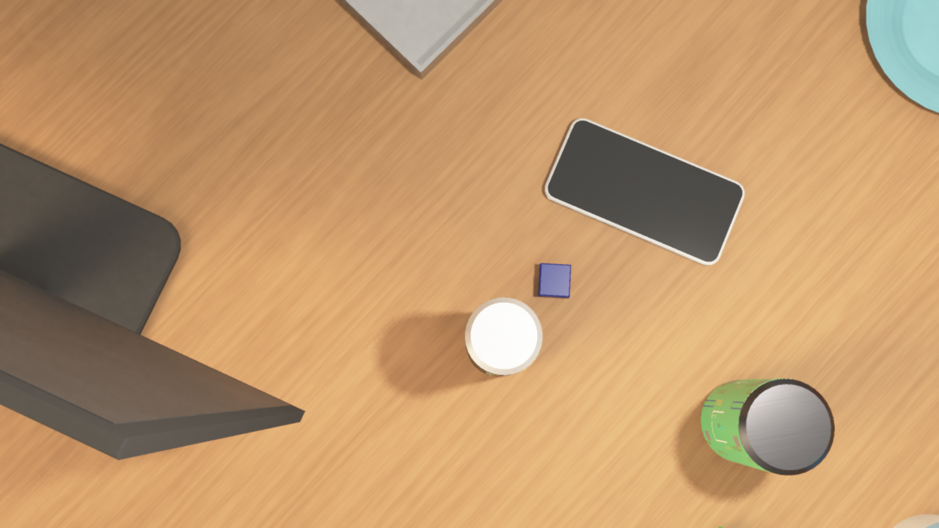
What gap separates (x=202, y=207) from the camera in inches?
32.43

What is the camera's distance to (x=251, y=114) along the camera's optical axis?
83.3cm

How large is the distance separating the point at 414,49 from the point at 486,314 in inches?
10.75

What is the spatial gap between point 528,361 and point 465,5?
0.33 metres

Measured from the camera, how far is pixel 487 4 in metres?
0.82

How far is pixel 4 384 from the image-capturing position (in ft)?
1.05

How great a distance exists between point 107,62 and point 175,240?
0.546 feet

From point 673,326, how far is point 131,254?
1.456 feet

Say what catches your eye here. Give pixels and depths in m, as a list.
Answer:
- phone (645, 191): 0.817 m
- block (554, 280): 0.803 m

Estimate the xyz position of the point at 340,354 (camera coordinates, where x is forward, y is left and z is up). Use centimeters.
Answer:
(80.9, 10.4, -7.4)

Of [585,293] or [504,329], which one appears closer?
[504,329]

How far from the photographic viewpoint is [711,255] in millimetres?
810

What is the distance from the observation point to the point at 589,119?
2.732 ft

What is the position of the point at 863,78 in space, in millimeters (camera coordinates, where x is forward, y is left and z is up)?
(837, -331, 156)

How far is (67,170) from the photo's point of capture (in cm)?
82.8

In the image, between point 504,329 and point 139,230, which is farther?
point 139,230

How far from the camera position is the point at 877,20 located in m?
0.83
